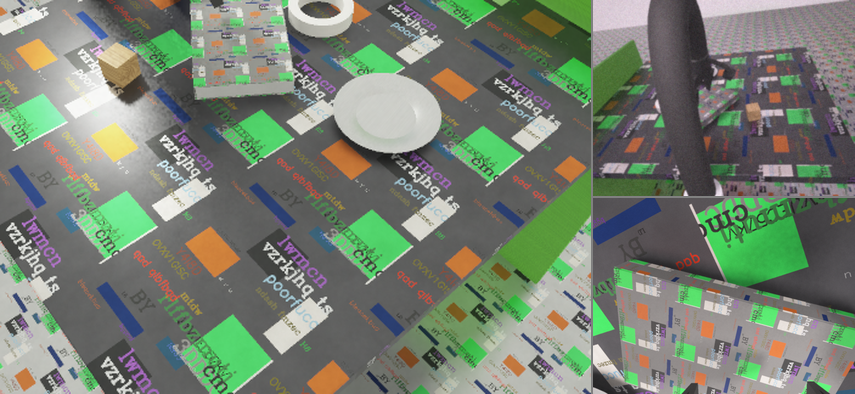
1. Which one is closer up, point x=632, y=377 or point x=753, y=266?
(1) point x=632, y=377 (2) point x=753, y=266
2
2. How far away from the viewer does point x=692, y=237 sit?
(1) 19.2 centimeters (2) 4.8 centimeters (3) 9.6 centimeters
1
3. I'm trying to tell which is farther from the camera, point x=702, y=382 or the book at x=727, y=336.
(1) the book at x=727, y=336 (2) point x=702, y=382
2
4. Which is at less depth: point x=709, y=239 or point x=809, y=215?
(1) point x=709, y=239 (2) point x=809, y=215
2
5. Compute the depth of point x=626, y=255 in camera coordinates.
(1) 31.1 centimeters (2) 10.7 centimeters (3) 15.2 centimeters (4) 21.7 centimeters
4
